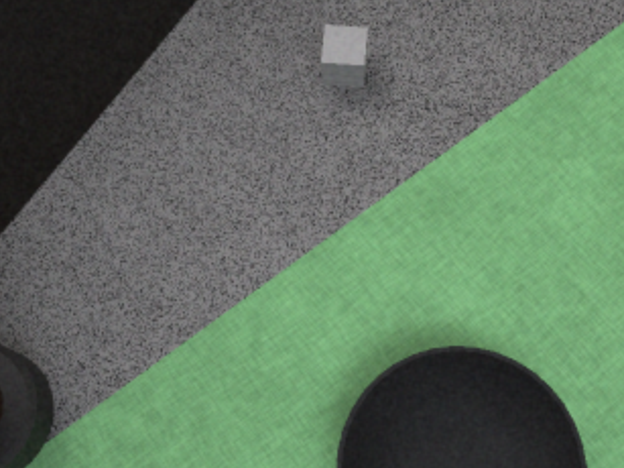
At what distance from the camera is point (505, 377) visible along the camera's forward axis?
1.523 feet

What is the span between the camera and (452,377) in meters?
0.475

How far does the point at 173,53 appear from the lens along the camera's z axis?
1.918ft

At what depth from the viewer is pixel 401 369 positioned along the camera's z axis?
0.459 m

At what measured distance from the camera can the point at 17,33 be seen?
0.771 metres

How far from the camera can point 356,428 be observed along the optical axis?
0.456 m
